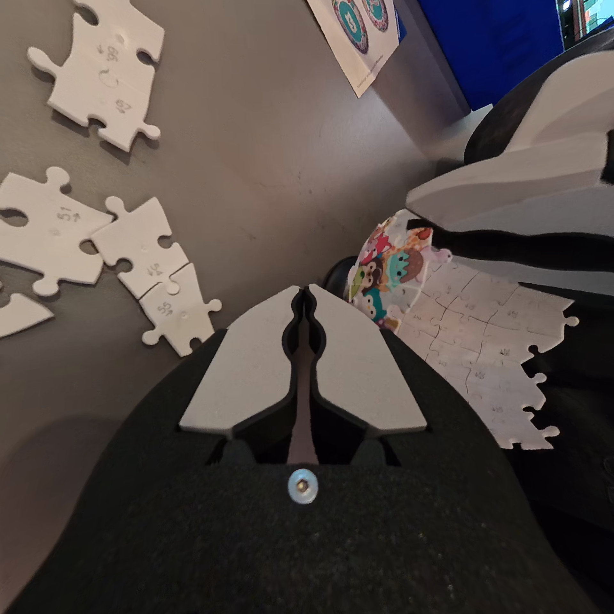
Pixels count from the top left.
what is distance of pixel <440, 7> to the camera 29.1 centimetres
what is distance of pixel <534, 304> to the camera 16.1 centimetres
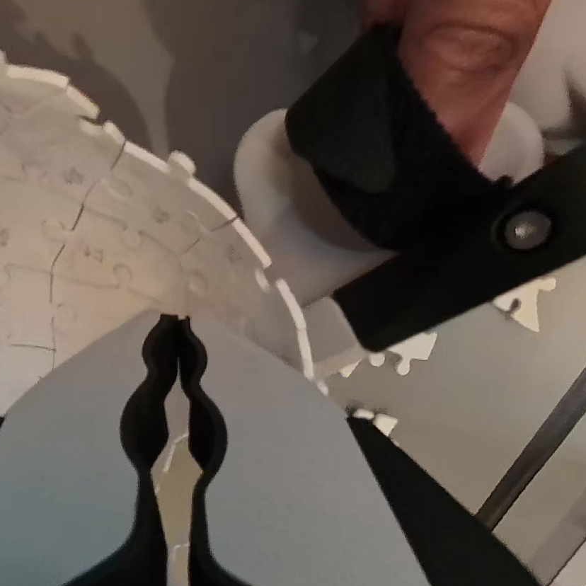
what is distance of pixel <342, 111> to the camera 10.9 centimetres
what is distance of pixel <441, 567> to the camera 7.2 centimetres
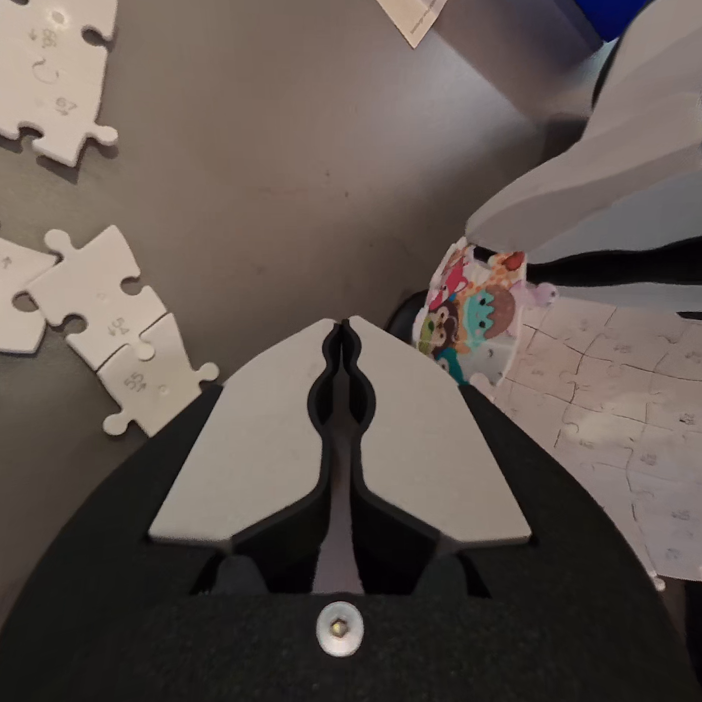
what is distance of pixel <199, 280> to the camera 12.8 centimetres
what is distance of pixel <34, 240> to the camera 10.4 centimetres
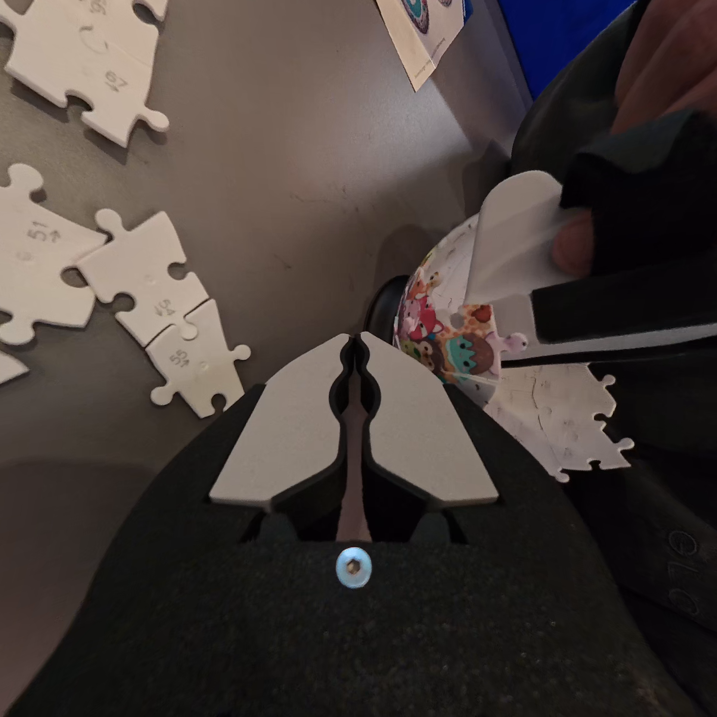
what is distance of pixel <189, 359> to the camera 9.8 centimetres
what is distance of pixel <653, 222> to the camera 6.2 centimetres
